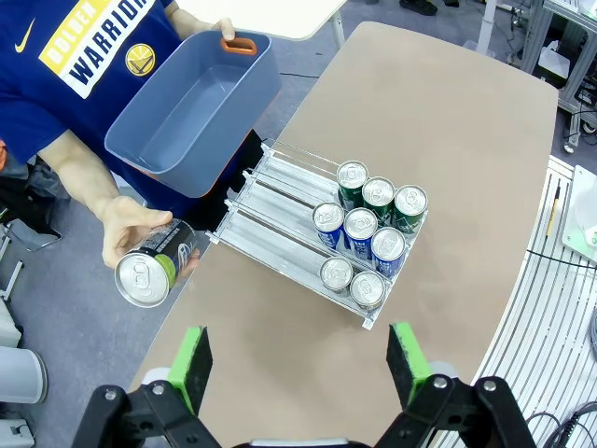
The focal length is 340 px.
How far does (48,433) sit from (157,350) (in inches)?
79.35

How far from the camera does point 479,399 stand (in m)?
0.087

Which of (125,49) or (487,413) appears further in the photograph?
(125,49)

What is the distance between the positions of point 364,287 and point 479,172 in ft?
1.236

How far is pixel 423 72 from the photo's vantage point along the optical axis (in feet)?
2.434

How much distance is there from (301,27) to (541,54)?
5.047 ft

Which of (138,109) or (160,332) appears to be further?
(160,332)

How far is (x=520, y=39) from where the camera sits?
178.7 cm

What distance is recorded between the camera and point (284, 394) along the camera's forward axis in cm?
57.5

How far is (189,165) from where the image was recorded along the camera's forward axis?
437mm

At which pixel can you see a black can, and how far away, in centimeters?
[154, 267], 27.2 centimeters

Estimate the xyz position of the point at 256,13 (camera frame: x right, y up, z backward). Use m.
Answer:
(-0.147, 0.721, -0.973)

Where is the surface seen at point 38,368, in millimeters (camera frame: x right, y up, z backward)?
(-1729, -936, -1583)

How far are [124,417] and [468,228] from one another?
64.8cm

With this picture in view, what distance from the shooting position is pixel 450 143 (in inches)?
26.22

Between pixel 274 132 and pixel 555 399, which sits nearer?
pixel 555 399

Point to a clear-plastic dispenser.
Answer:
(274, 202)

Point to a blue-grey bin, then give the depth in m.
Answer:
(176, 112), 0.568 m

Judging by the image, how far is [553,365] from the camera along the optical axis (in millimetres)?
573

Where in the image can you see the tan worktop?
[438, 112]

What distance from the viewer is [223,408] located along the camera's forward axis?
0.587m
